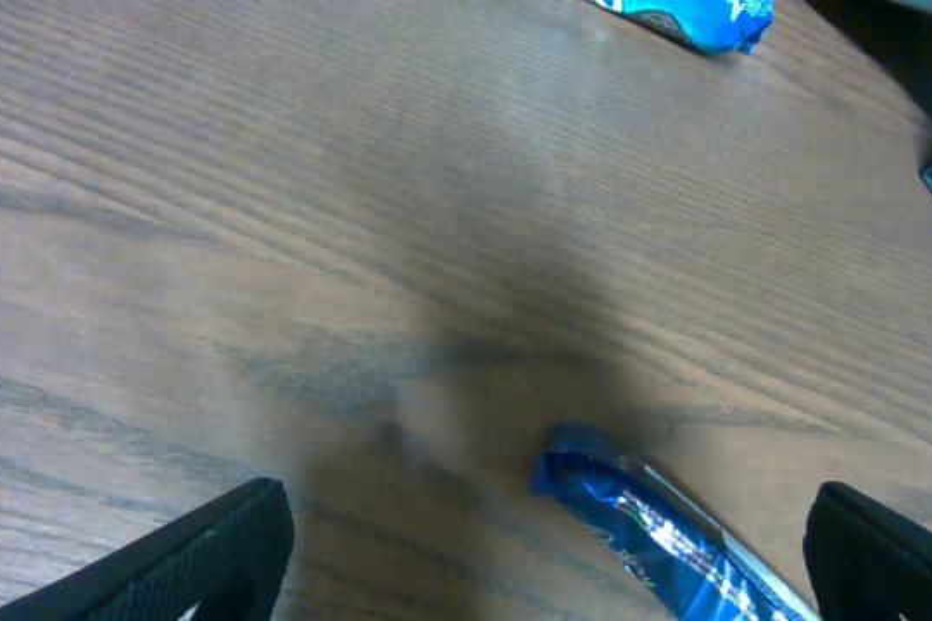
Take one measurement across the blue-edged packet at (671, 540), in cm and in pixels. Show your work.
Physical size ~ 3.0 cm
Edge pixels: (638, 579), (698, 509)
Size in the image = sqrt((698 - 638)**2 + (579 - 509)**2) = 92 px
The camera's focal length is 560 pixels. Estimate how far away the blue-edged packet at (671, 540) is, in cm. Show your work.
Depth = focal length * physical size / size in the image = 560 * 3.0 / 92 = 18.3 cm
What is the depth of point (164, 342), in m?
0.180
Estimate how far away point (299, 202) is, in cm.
20.9
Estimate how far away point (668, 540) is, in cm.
17.2
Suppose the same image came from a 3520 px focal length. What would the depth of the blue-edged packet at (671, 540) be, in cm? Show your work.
Depth = focal length * physical size / size in the image = 3520 * 3.0 / 92 = 114.8 cm
